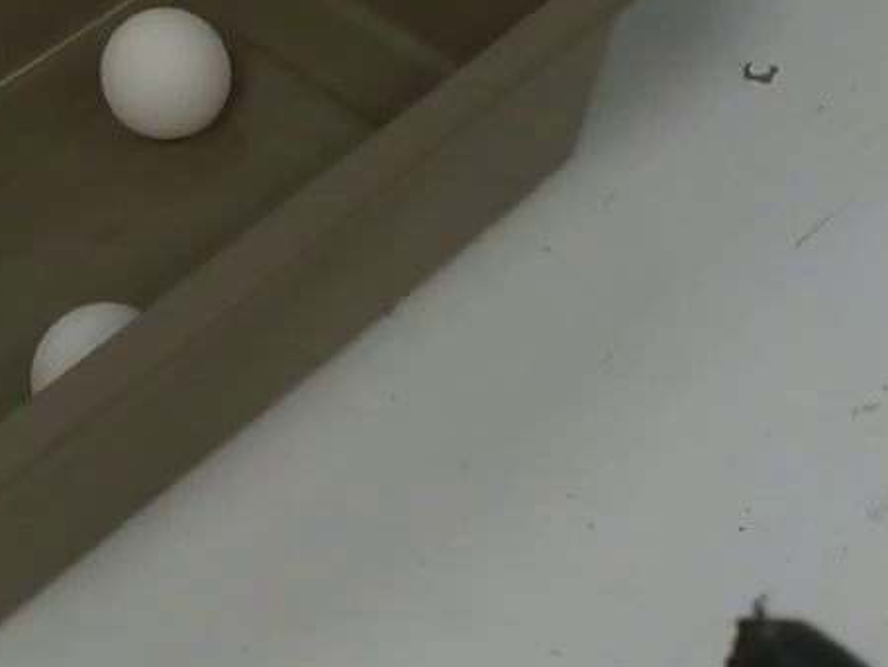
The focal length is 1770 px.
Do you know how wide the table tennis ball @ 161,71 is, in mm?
40 mm

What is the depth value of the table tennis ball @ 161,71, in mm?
539 mm

